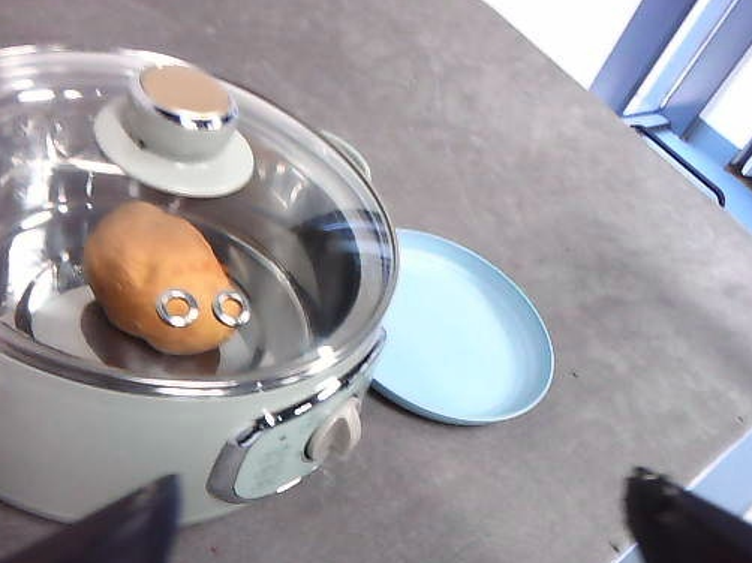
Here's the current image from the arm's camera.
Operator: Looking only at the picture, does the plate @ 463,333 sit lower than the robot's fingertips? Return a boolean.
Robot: False.
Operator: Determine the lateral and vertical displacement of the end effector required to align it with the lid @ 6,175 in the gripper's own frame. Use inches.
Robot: Left 8.3 inches, up 1.4 inches.
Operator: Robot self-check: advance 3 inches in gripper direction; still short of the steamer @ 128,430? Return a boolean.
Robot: True
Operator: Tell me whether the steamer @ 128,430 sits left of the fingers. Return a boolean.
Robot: True
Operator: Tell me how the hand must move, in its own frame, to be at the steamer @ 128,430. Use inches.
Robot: Left 4.4 inches, down 2.1 inches, forward 5.2 inches.
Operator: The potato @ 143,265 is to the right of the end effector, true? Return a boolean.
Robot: False
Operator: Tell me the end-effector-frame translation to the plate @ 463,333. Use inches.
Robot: Right 1.9 inches, down 4.3 inches, forward 16.7 inches.
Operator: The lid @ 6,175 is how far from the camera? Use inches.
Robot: Approx. 14.1 inches.
